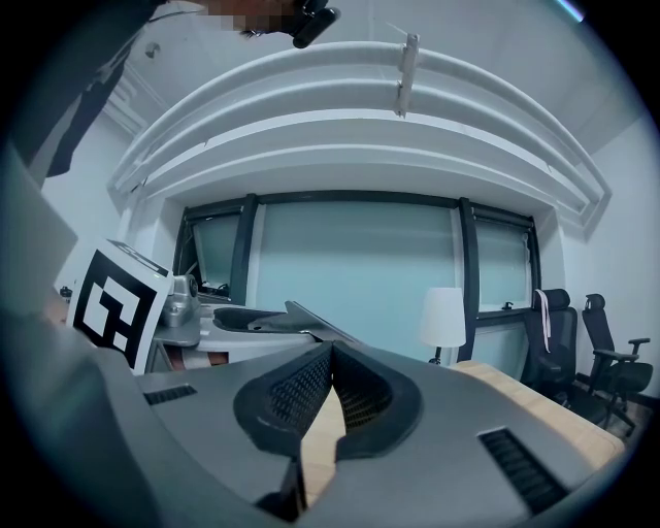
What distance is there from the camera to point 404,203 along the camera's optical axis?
3.385ft

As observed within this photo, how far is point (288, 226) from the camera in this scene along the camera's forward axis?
110.7 cm

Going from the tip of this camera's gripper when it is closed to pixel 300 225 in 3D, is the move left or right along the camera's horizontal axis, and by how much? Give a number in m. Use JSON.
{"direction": "left", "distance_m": 0.222}

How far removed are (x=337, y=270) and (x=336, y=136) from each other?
33.32 inches

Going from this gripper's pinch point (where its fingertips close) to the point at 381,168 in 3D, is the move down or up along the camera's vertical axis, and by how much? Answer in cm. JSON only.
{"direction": "up", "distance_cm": 59.9}

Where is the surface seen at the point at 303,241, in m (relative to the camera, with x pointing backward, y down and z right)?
(-1.080, -0.163, -0.202)

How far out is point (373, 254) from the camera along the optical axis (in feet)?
3.340

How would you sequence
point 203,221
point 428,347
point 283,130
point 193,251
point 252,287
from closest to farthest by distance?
1. point 283,130
2. point 428,347
3. point 252,287
4. point 203,221
5. point 193,251

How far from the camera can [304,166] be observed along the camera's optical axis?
800 mm

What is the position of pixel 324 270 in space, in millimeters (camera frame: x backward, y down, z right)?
(-1043, 39, -53)

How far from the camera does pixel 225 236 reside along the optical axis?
1.269 meters

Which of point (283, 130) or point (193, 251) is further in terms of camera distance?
point (193, 251)

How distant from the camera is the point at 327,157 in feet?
2.560

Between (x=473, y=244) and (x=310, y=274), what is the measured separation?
3.855 feet

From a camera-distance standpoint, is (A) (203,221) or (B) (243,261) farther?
(A) (203,221)

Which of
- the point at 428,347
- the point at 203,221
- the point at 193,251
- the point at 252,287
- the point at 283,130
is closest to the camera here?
the point at 283,130

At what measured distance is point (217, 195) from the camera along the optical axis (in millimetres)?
1069

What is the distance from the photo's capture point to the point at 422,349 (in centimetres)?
91.8

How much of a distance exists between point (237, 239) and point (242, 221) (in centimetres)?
15.3

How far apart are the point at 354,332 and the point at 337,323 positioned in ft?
0.414

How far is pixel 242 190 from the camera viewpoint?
40.66 inches

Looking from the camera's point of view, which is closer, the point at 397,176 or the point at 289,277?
the point at 397,176

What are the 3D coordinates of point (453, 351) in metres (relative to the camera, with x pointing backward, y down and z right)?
(-0.875, 0.628, 0.880)

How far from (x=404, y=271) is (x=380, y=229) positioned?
13.11 inches

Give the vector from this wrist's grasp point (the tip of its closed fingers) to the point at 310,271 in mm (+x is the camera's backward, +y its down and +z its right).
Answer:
(-946, -6, -138)

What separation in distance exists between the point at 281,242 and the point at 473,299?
1.424 meters

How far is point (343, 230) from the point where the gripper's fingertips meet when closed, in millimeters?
997
